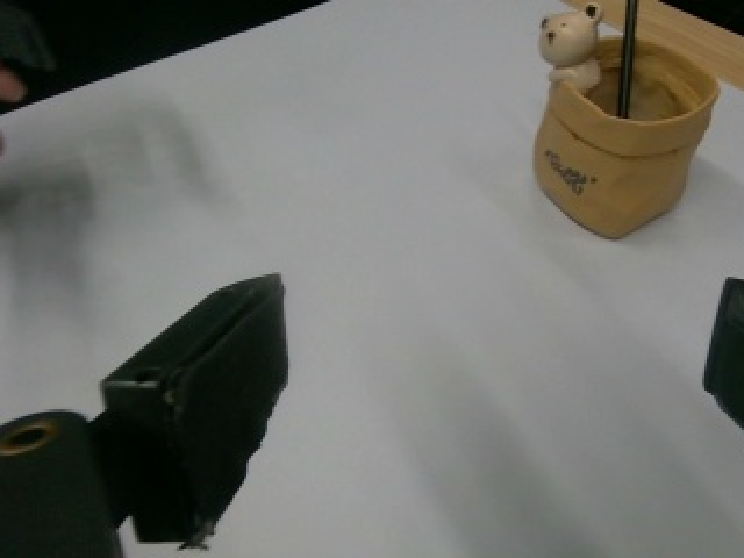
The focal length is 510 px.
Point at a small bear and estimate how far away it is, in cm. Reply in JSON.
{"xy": [568, 38], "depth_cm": 23.1}
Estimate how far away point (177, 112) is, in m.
0.402
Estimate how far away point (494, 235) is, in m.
0.290
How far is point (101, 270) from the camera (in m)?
0.301
